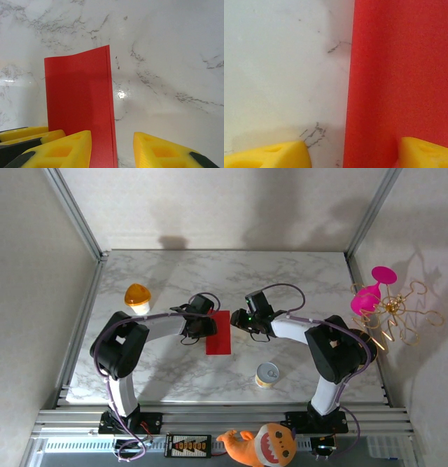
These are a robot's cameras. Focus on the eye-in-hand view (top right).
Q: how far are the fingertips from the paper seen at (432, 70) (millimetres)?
49
